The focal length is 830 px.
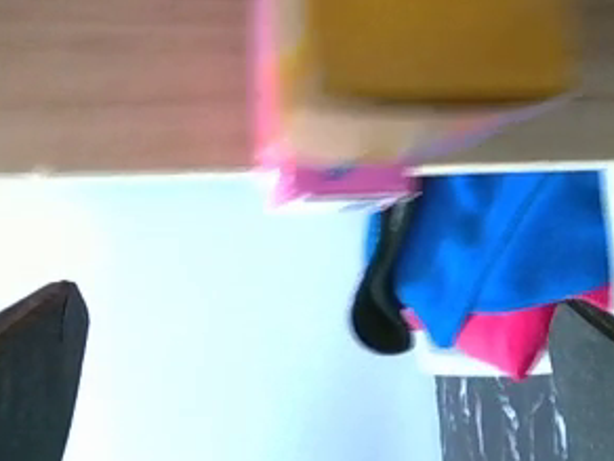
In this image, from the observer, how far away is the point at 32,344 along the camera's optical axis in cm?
12.5

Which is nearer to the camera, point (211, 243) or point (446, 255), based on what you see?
point (446, 255)

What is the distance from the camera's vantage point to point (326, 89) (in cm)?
11.3

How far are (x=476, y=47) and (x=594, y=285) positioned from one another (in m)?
0.27

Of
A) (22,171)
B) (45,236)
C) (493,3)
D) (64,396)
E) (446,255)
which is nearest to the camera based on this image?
(493,3)

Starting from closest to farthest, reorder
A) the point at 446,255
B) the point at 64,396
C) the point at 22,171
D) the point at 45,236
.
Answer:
the point at 64,396 → the point at 22,171 → the point at 446,255 → the point at 45,236

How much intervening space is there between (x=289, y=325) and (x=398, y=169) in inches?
32.93

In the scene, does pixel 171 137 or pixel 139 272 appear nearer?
pixel 171 137

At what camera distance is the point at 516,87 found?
4.53 inches

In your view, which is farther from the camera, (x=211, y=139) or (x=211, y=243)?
(x=211, y=243)

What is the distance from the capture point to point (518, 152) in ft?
0.94

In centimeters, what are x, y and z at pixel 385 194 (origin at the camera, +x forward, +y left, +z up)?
(20.5, -2.0, 0.9)

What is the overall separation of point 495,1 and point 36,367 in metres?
0.09

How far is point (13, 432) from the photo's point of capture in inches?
4.65

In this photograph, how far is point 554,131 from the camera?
29.0 cm

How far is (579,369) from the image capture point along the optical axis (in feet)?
0.44

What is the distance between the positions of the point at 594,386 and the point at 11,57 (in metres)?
0.22

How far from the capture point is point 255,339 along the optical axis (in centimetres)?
101.7

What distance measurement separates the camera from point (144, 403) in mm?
991

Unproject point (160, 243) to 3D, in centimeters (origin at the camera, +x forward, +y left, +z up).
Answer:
(102.2, 18.0, -1.5)

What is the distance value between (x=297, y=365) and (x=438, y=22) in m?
0.92

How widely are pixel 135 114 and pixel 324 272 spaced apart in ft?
2.54

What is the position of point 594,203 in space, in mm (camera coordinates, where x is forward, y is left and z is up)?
(349, -123, 12)
